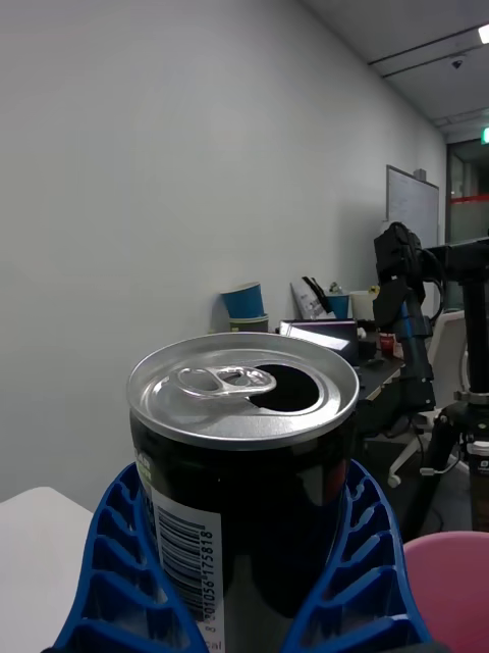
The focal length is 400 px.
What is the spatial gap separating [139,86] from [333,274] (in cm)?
187.6

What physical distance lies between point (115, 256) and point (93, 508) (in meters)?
0.942

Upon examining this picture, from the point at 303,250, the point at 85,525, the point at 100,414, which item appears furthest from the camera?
the point at 303,250

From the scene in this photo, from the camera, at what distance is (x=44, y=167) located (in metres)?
1.270

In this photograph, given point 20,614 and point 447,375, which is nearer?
point 20,614

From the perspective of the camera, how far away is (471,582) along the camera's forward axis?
28.5cm

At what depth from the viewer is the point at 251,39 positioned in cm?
207.5

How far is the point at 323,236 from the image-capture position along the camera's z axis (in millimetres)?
2804

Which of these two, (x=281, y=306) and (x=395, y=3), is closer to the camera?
(x=281, y=306)

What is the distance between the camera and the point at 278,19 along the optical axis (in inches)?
89.11

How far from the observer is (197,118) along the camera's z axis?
179.3 cm

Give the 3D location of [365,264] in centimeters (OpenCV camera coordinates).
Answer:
(107.8, -56.0, 345.6)

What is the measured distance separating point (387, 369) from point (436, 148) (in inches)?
186.49

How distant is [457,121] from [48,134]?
562.7 cm

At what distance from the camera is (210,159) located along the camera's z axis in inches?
73.70

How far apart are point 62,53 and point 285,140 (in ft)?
4.569

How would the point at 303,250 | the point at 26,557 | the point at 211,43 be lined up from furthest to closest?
the point at 303,250 > the point at 211,43 > the point at 26,557

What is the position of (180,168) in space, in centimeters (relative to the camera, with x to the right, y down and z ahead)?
(-25.8, -69.6, 173.0)

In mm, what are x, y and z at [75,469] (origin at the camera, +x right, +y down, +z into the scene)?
(-583, 497, 1411)

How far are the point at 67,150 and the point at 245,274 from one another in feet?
3.427

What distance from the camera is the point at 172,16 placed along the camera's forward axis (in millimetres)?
1654

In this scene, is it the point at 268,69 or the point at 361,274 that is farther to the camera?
the point at 361,274

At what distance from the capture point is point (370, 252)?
3530mm
